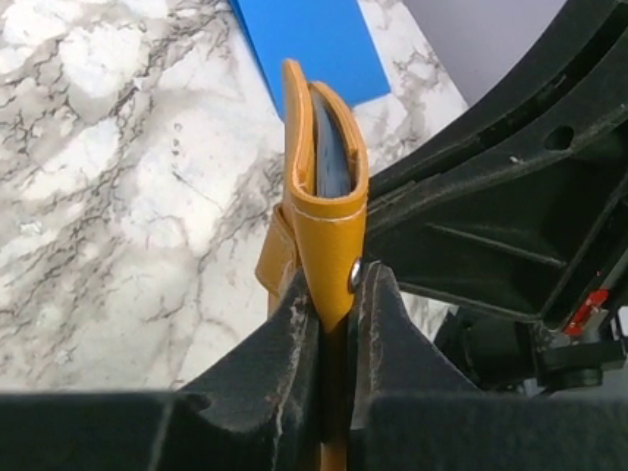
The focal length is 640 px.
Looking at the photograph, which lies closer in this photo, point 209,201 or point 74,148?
point 74,148

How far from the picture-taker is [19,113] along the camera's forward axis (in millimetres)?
357

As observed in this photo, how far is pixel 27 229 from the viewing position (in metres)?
0.34

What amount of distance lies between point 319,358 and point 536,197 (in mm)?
118

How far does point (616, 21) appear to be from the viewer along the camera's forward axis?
0.18 meters

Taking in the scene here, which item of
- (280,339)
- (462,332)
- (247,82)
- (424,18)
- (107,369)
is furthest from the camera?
(424,18)

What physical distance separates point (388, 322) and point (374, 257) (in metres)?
0.09

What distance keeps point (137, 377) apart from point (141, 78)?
188 mm

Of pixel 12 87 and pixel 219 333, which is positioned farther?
pixel 219 333

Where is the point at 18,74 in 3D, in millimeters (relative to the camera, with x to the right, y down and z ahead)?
(-162, -90, 363)

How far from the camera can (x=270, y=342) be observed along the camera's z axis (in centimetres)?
9.7

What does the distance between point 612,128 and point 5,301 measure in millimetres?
289

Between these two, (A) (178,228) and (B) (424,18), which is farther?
(B) (424,18)

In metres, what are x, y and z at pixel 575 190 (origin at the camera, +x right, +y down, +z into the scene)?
(0.080, -0.014, 0.187)

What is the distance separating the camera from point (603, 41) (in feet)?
0.59

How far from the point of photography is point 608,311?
0.661ft

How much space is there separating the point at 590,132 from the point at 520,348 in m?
0.39

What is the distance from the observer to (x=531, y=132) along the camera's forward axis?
0.18 meters

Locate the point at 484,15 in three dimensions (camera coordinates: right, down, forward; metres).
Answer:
(0.194, -0.250, 0.693)

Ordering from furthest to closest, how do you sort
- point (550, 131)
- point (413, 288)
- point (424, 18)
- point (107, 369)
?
point (424, 18) > point (107, 369) > point (413, 288) > point (550, 131)

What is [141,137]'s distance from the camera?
1.333ft

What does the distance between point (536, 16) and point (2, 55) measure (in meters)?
0.54

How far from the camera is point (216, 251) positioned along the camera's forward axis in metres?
0.42
